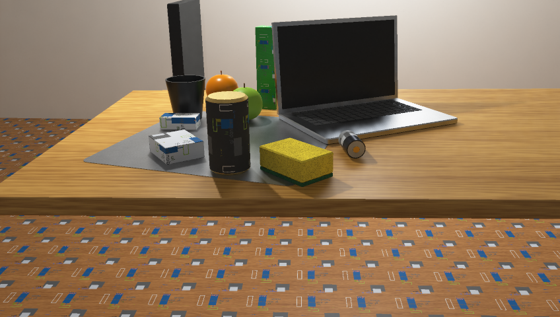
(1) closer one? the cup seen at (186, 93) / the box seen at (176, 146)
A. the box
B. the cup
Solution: A
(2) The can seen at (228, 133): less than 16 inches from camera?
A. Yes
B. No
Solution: B
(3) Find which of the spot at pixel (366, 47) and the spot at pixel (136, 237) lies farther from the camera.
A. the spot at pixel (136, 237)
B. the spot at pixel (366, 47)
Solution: A
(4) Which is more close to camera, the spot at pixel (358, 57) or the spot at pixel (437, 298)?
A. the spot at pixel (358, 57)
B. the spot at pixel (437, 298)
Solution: A
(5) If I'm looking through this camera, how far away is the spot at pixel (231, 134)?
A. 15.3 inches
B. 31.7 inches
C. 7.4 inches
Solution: B
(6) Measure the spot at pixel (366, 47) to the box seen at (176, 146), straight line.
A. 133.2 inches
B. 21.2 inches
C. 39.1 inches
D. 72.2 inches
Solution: B
